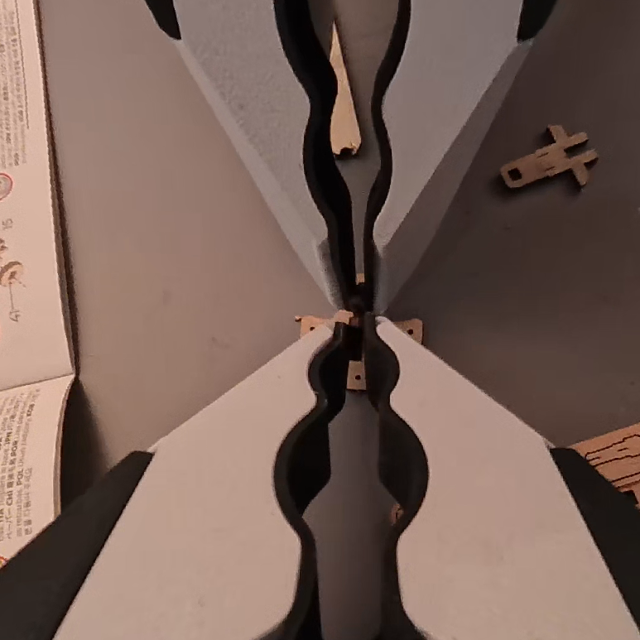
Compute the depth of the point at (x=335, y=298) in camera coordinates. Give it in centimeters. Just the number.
15.2
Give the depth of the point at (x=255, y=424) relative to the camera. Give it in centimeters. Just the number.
10.1
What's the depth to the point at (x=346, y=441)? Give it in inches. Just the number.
6.1
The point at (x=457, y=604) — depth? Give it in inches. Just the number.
2.7
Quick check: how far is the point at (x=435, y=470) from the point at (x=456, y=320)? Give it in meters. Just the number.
0.076
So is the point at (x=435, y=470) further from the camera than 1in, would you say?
Yes
